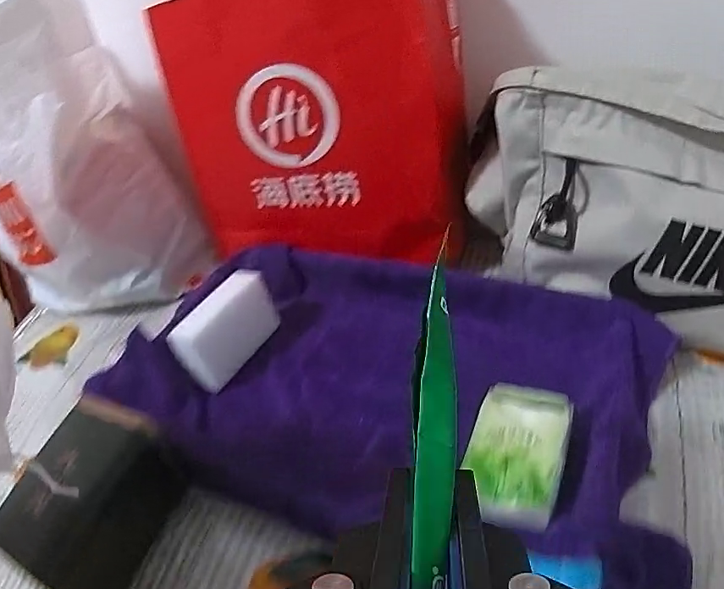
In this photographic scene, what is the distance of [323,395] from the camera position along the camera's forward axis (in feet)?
1.16

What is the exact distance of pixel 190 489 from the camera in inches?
12.15

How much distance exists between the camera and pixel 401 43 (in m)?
0.33

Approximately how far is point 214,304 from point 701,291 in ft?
1.14

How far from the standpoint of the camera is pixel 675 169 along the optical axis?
29.0 centimetres

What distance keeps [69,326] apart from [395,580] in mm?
538

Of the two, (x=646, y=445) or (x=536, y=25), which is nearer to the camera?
(x=646, y=445)

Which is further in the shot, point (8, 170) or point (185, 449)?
point (8, 170)

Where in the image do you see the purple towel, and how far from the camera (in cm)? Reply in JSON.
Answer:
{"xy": [335, 386], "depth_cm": 35.8}

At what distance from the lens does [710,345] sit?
312 mm

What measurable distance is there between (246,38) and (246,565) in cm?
35.9

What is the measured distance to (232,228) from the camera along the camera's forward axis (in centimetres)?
47.7

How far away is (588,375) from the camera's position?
1.004 ft

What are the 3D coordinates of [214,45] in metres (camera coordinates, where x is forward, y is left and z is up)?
(0.367, 0.120, 0.197)

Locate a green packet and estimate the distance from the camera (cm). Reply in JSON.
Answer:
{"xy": [434, 419], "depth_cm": 10.1}

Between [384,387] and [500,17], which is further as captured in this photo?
[500,17]

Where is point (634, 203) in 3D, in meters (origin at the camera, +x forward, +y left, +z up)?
(0.303, -0.175, 0.063)

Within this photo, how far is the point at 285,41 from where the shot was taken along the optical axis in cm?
35.1

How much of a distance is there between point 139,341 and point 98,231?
0.14m
